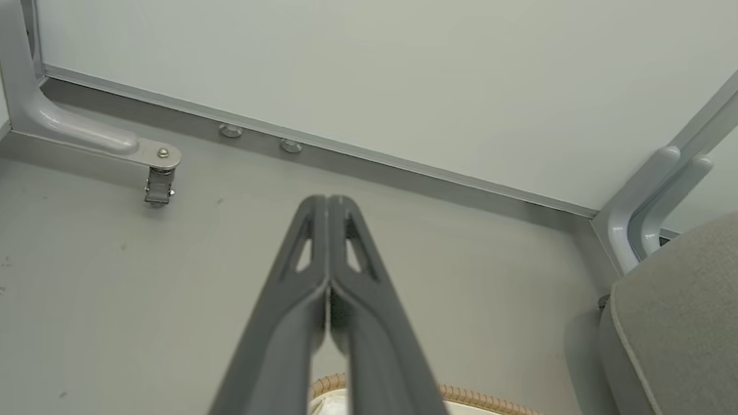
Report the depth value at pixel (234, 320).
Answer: 591 millimetres
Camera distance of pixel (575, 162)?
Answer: 836 millimetres
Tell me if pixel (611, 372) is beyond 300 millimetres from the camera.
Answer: yep
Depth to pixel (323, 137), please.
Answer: 784 millimetres
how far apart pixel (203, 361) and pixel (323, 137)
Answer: 406 millimetres
